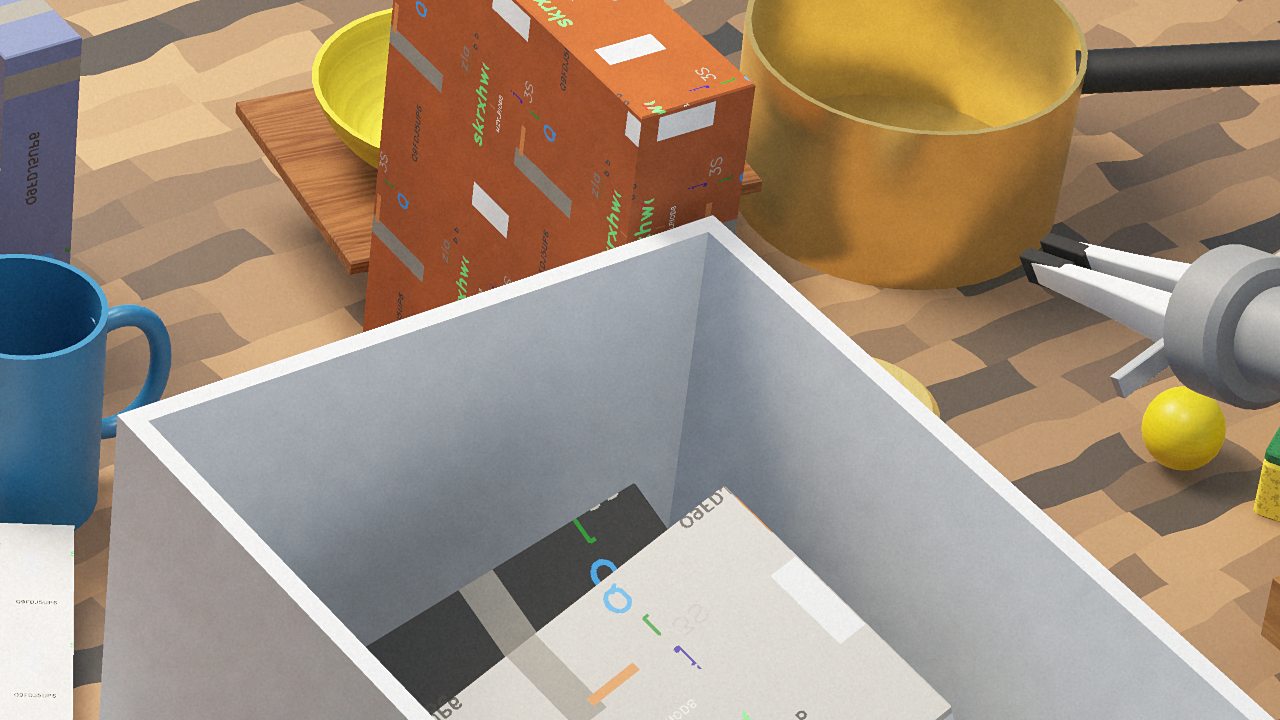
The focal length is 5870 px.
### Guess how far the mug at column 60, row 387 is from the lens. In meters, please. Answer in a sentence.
From the viewpoint of this photo, the mug at column 60, row 387 is 2.61 m away.

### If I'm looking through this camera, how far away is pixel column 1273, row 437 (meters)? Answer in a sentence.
In this image, the depth of pixel column 1273, row 437 is roughly 2.75 m.

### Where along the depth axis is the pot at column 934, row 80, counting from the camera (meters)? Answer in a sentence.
Relative to the camera, the pot at column 934, row 80 sits at a depth of 3.00 m.

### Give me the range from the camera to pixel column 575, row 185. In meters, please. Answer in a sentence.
The distance from the camera to pixel column 575, row 185 is 2.55 m.

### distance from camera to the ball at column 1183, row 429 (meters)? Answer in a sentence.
The ball at column 1183, row 429 appears at a camera distance of 2.76 m.

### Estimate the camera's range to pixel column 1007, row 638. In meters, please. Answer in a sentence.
The camera sees pixel column 1007, row 638 at a depth of 2.42 m.

